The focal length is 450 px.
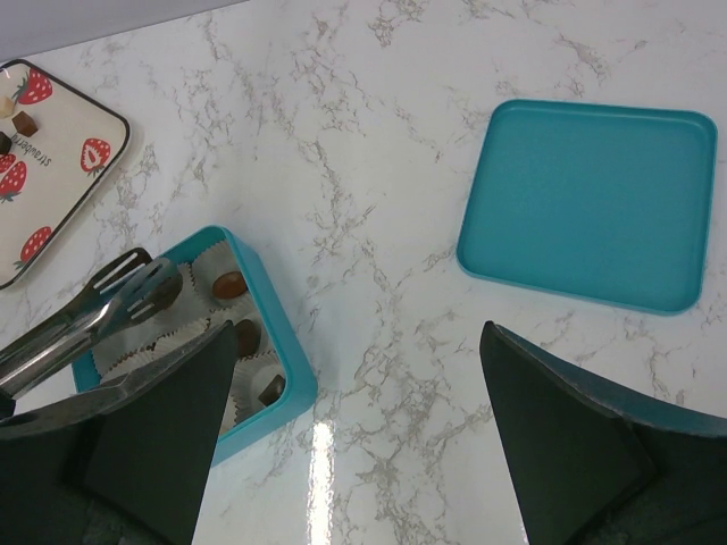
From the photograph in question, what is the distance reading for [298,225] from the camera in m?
0.46

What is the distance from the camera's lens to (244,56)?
57.0cm

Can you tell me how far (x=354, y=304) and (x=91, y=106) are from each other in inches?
19.07

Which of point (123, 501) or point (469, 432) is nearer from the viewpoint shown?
point (123, 501)

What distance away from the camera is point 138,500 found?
0.09m

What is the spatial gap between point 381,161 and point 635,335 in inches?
10.90

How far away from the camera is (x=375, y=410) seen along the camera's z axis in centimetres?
37.0

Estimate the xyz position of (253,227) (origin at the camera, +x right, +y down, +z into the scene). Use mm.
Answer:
(-114, -48, 469)

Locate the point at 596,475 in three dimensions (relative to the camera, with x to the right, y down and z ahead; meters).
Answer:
(0.041, 0.035, 0.077)

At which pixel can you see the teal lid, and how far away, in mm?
(585,199), 384 mm

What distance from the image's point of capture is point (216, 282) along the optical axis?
43.5 centimetres

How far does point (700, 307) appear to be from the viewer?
0.33 meters

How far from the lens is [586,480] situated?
8.0 cm

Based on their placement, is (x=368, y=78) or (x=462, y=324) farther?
(x=368, y=78)

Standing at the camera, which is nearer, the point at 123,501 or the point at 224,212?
the point at 123,501

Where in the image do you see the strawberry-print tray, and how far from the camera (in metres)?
[68, 199], 0.556 metres

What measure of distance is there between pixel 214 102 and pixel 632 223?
1.585 ft

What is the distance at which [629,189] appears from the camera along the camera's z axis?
1.237 feet

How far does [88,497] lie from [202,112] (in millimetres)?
560
